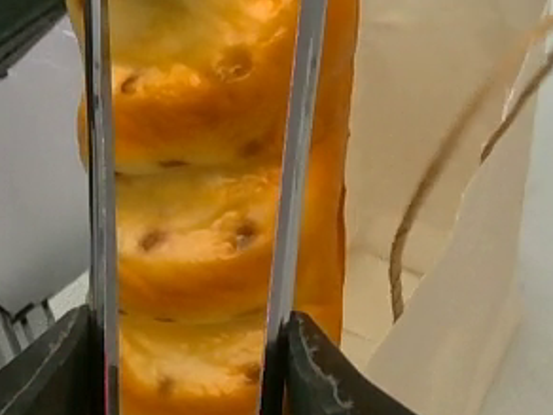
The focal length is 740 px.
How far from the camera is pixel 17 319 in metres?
0.785

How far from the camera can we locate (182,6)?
0.540ft

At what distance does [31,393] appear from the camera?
0.306 ft

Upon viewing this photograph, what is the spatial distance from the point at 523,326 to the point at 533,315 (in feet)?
0.037

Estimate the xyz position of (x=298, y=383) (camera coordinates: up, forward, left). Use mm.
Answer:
(-25, 104, -3)

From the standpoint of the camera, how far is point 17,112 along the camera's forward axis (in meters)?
0.684

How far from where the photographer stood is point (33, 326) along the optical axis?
30.27 inches

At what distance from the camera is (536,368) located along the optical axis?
52.8 centimetres

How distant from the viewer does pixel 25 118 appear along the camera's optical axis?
2.270ft

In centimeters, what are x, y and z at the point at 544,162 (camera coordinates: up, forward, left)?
(3.7, 63.4, -22.1)

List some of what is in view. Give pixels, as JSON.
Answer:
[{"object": "baguette", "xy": [203, 122]}, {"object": "bag", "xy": [468, 160]}]

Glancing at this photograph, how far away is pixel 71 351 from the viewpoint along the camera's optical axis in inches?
4.39
